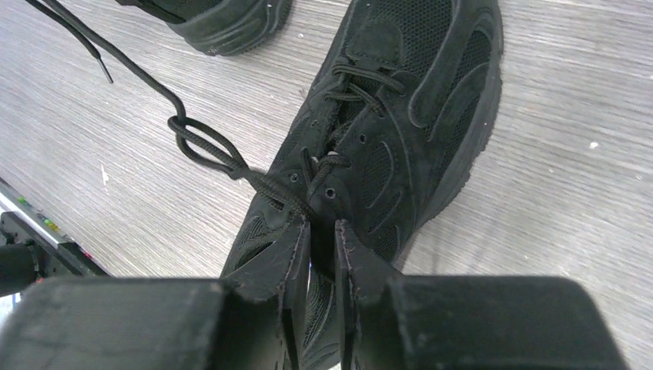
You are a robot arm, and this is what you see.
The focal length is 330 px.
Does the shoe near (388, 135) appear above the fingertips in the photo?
Yes.
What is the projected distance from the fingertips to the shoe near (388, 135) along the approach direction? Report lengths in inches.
Roughly 1.4 inches ahead of the tips.
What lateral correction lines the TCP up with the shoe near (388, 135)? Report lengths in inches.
1.2 inches to the right, roughly.
